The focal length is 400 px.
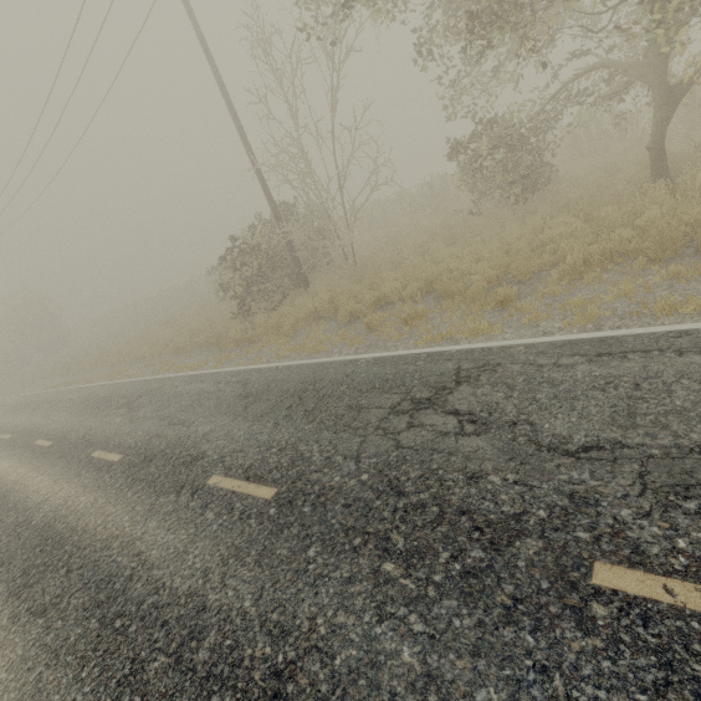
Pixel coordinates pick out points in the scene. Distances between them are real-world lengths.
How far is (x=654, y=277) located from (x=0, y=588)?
11.0m

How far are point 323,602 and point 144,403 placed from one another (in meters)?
9.59

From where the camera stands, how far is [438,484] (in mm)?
4048

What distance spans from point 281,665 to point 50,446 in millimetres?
11267

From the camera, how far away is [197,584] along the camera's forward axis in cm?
413

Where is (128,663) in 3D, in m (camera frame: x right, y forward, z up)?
(-2.12, 3.62, -2.99)

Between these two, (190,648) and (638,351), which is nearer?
(190,648)

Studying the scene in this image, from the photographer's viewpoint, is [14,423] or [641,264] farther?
[14,423]

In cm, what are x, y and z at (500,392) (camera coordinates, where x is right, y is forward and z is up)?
(190, 508, -54)

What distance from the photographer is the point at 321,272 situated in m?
17.7

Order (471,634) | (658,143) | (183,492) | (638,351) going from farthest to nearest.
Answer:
(658,143), (183,492), (638,351), (471,634)

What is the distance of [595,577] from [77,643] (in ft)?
16.8

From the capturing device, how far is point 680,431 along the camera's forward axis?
3.52m

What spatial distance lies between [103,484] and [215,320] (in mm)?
10998

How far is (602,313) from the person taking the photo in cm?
606

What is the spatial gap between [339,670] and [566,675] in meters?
1.51

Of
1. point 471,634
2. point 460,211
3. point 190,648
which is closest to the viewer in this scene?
point 471,634

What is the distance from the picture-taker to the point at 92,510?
6591 mm

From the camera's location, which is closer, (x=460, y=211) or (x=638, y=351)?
(x=638, y=351)

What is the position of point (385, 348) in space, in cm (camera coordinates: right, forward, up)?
(72, 823, 2)
